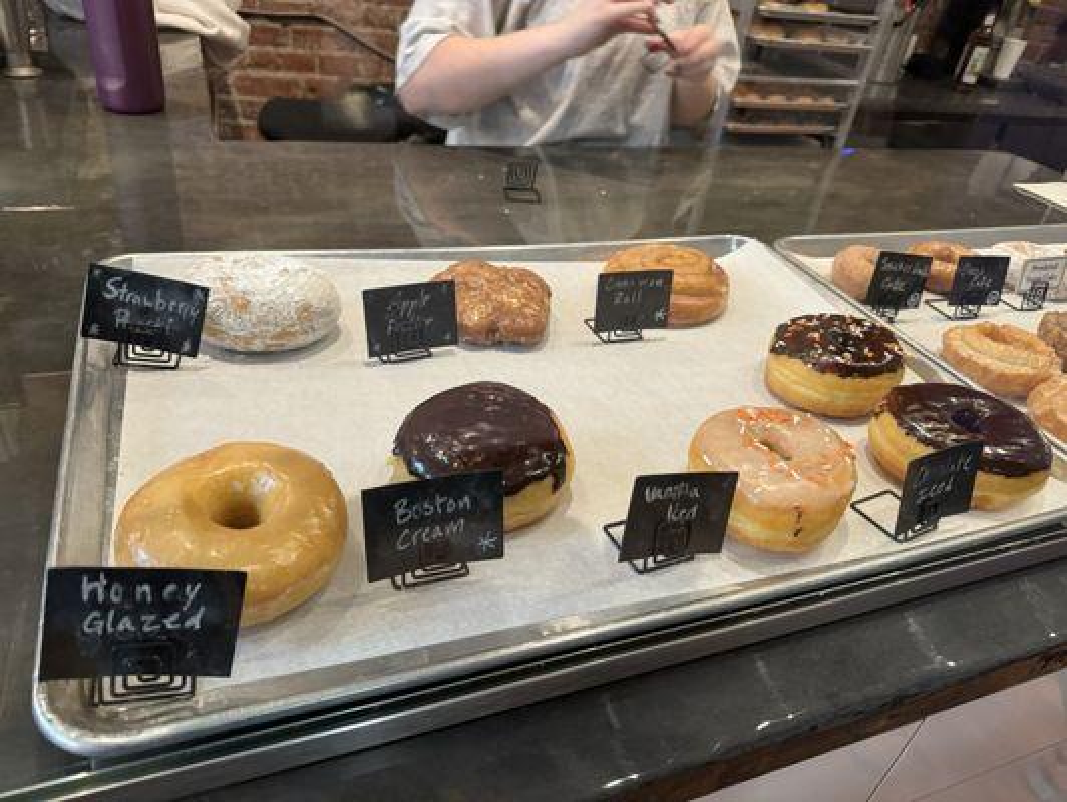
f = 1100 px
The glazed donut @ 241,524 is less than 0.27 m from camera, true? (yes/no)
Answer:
No
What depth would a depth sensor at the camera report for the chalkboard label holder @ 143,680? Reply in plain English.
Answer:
0.463 m or so.
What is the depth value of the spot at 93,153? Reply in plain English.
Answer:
0.894 m, roughly.
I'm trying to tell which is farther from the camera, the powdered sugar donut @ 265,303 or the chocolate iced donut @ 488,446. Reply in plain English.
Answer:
The powdered sugar donut is the farther one.
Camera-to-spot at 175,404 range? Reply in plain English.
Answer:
It's roughly 0.617 m from the lens.
